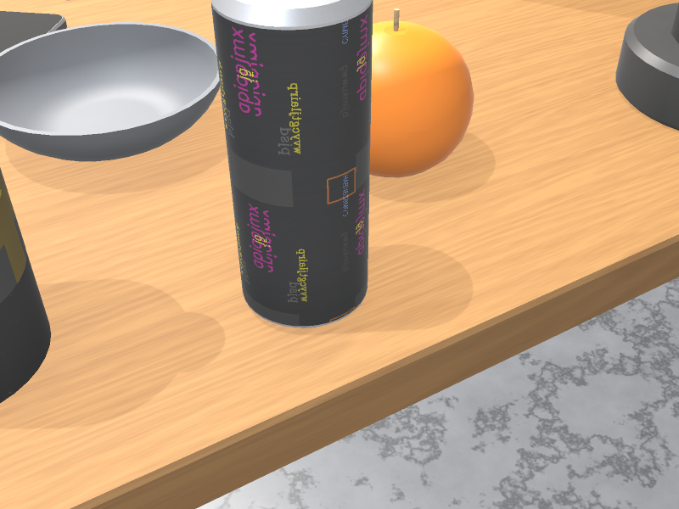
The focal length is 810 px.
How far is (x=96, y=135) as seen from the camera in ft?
1.263

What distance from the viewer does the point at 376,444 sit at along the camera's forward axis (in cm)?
112.6

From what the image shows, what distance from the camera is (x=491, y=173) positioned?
0.419 m

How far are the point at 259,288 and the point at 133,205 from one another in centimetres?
11.2

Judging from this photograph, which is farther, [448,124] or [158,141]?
[158,141]

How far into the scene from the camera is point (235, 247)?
373 mm

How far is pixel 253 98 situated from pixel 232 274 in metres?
0.112

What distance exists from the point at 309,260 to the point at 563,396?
97.3 cm

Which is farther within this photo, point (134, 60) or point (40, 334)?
point (134, 60)

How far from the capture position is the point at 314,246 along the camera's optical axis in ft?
0.984

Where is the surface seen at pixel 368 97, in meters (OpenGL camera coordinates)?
(0.010, 0.054, -0.282)

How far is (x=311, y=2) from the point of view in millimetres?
250

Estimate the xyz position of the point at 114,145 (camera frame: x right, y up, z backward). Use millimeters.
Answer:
(-109, 53, -394)

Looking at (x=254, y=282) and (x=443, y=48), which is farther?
(x=443, y=48)

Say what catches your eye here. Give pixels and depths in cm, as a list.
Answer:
- bowl [105,89]: 48.2 cm

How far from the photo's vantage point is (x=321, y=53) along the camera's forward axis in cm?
25.4

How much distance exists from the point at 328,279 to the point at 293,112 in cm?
7.4

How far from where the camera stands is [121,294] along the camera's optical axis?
34.8 cm
